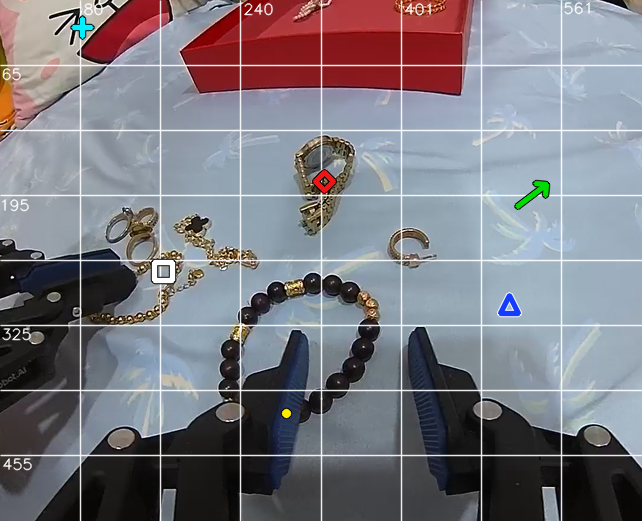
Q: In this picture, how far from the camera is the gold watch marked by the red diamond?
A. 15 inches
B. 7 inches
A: B
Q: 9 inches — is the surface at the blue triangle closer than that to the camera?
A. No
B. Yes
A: B
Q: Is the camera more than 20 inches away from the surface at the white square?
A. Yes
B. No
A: B
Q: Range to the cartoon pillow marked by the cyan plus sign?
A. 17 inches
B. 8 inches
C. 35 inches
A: A
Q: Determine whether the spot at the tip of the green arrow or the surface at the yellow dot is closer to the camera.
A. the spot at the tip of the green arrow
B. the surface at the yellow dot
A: B
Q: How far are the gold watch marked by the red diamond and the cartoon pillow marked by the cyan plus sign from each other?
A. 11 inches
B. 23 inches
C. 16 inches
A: B
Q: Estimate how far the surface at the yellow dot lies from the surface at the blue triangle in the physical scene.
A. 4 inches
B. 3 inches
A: A
